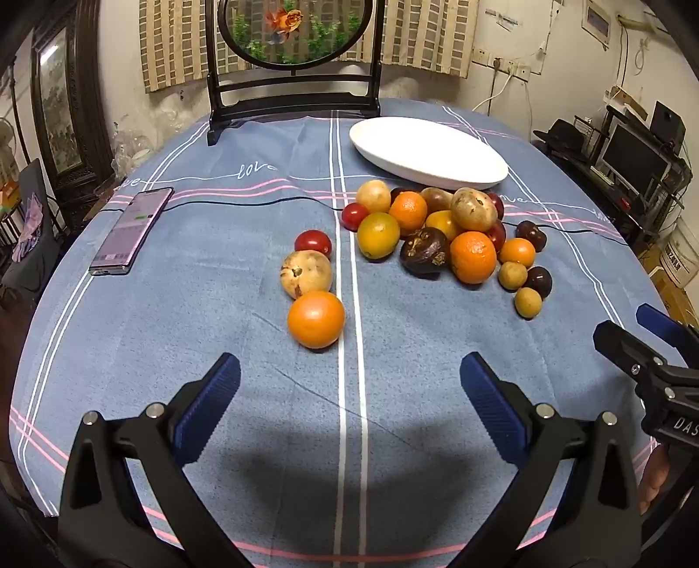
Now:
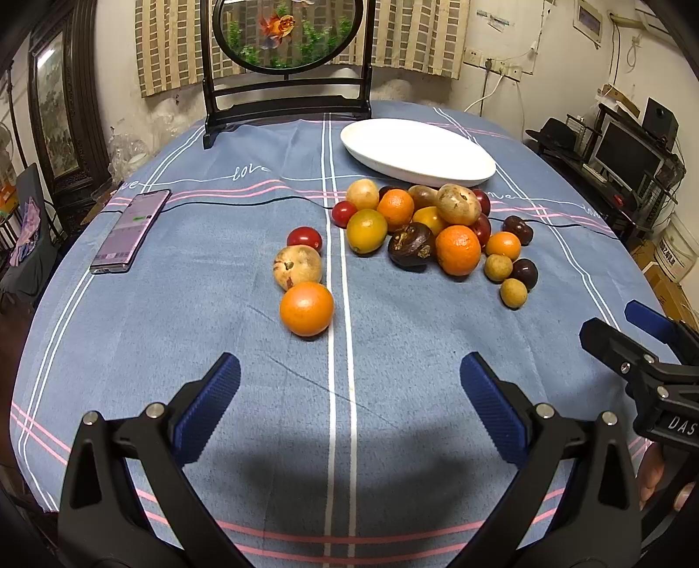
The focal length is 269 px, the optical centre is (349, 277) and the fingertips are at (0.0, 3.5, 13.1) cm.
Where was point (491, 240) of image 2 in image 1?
[506, 247]
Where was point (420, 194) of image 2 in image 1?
[433, 197]
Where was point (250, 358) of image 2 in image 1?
[256, 370]
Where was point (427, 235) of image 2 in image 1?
[442, 241]
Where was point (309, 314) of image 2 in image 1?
[319, 325]
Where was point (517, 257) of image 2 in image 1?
[532, 265]
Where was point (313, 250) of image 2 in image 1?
[323, 256]
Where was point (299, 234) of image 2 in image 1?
[308, 238]
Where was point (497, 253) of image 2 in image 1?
[512, 261]
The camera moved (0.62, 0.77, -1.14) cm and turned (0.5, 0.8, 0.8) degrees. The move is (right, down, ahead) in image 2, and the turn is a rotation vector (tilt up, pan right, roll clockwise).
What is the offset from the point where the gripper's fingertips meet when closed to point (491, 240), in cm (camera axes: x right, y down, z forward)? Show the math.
In image 1: (506, 247)
Lens distortion: too large to triangulate
Estimated depth ~ 25.0 cm
Right of the camera ~ 14.8 cm
Down from the camera ~ -3.8 cm
Offset = (right, down, depth) - fingertips = (14.8, -3.8, 25.0) - (0.0, 3.5, 13.1) = (14.8, -7.3, 11.9) cm
If I closed now, would that point be between the fingertips? no
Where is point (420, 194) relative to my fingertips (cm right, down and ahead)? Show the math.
In image 1: (433, 197)
Lens distortion: small
Corrected for the turn = (433, 197) rotated by (-0.5, -0.8, -0.8) degrees = (428, 199)
Parallax in x = 428 - 420 = 8 px, too small to triangulate
Estimated depth ~ 27.3 cm
Right of the camera ~ 7.6 cm
Down from the camera ~ -8.9 cm
Offset = (right, down, depth) - fingertips = (7.6, -8.9, 27.3) - (0.0, 3.5, 13.1) = (7.6, -12.4, 14.2) cm
If I closed now, would that point be between the fingertips? no
